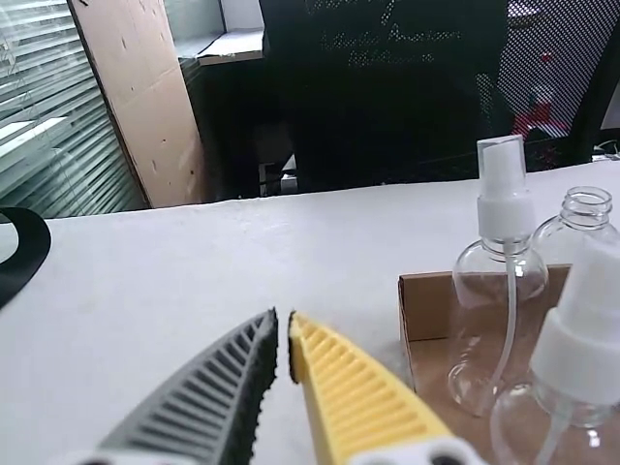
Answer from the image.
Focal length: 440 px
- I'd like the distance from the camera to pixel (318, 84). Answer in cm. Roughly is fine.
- 59 cm
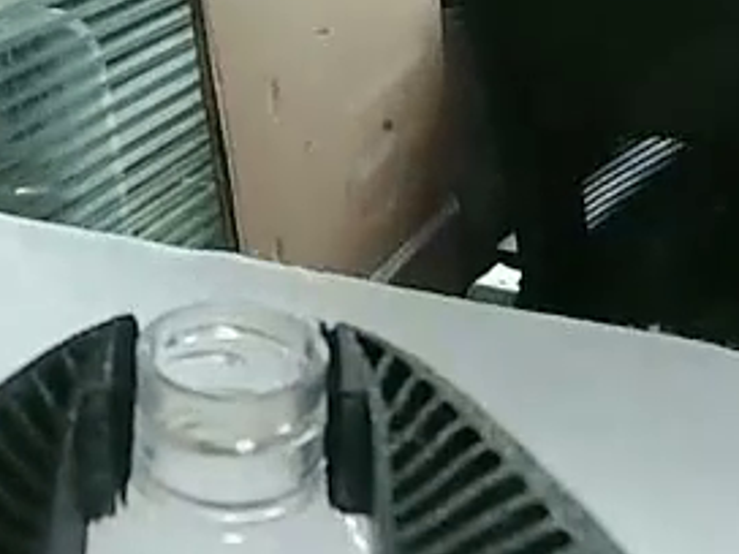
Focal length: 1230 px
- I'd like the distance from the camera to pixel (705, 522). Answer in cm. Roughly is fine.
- 35 cm
